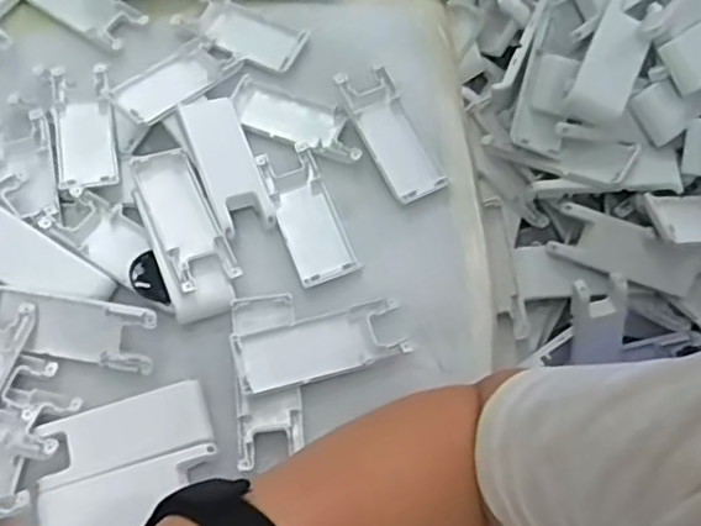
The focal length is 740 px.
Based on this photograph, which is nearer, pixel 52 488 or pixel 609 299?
pixel 52 488

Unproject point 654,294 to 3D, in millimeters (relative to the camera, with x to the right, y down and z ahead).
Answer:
(215, 22, 523)

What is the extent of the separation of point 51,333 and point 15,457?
0.076m

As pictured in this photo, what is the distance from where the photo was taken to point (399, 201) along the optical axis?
49.3 centimetres

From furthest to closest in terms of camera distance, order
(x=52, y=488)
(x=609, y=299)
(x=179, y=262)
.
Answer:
(x=609, y=299), (x=179, y=262), (x=52, y=488)

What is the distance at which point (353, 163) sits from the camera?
0.510m

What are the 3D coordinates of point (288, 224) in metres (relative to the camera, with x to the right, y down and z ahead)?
(-0.042, -0.026, 0.494)

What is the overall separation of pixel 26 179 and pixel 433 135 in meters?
0.274

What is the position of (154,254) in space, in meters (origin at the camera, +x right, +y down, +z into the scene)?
(-0.125, -0.005, 0.473)

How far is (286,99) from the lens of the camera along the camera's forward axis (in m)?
0.538

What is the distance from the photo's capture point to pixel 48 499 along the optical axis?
41.5 cm

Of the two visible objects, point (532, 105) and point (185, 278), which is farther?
point (532, 105)

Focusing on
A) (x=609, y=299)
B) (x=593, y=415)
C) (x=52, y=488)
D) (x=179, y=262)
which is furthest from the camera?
(x=609, y=299)

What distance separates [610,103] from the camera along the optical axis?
0.499 meters

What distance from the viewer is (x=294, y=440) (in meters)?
0.433

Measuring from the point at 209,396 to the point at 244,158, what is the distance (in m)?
0.163

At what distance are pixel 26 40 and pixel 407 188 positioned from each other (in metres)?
0.311

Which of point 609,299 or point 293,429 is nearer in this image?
point 293,429

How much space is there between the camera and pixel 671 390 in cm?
26.1

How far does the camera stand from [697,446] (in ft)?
0.748

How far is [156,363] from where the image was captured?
1.493 ft

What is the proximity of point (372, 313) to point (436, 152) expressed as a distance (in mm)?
125

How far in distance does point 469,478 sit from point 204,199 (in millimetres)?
257
